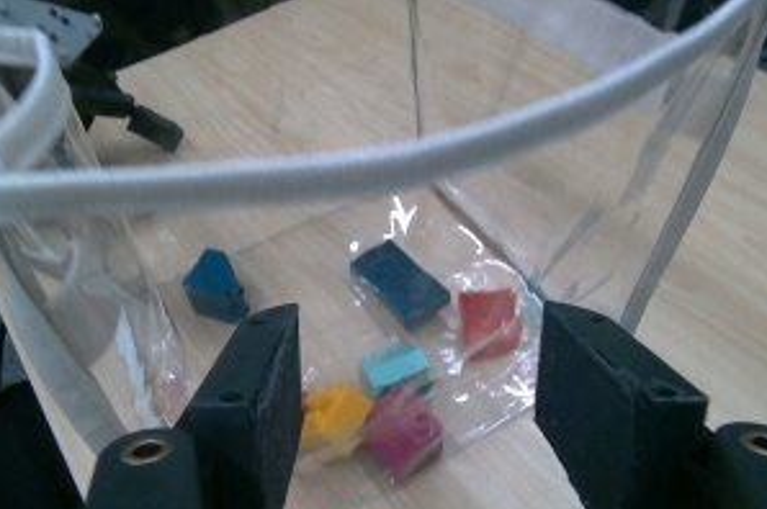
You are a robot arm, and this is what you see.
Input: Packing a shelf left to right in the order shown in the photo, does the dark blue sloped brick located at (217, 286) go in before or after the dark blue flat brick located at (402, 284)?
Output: before
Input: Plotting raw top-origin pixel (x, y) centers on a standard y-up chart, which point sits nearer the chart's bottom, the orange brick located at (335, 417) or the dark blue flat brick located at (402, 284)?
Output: the dark blue flat brick
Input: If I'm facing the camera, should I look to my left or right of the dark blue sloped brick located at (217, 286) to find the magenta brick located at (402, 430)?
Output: left
